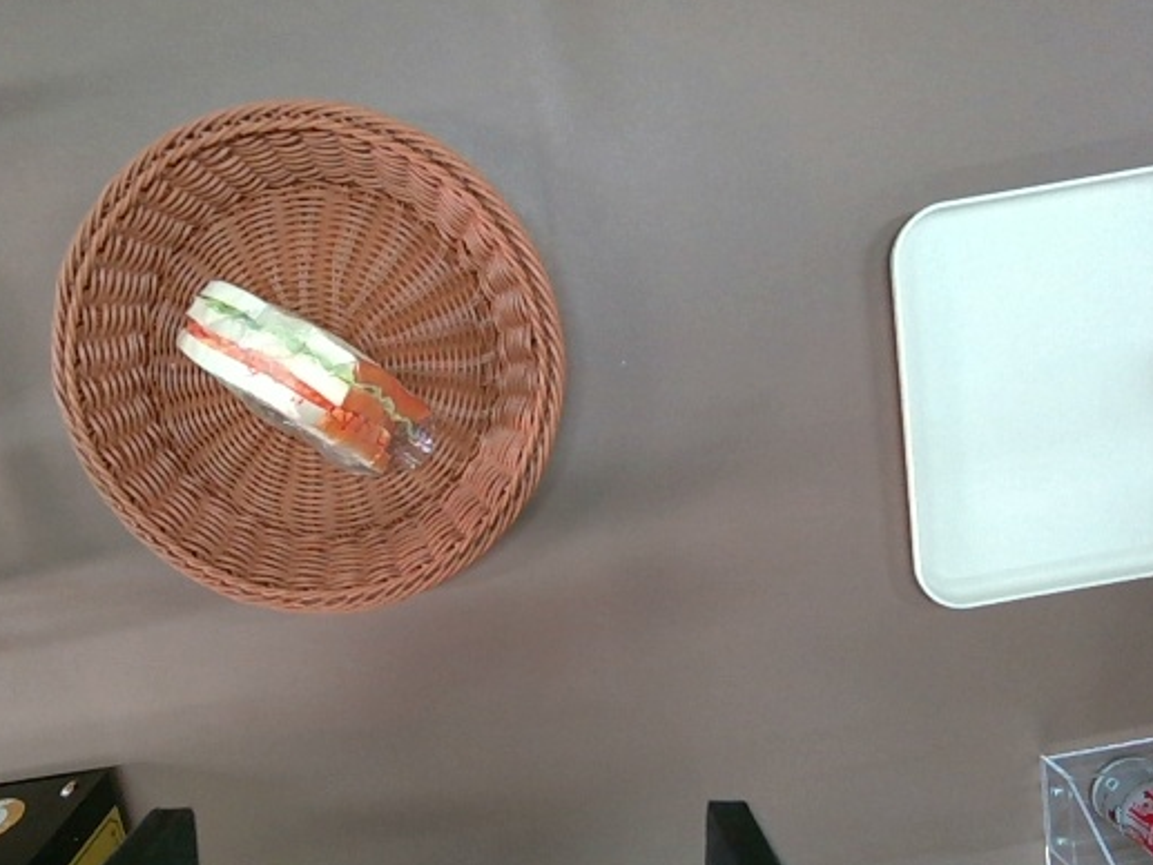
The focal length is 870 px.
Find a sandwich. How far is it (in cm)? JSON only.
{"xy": [297, 371], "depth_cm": 44.2}
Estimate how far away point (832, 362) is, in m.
0.553
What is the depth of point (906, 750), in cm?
61.2
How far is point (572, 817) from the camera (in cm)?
62.0
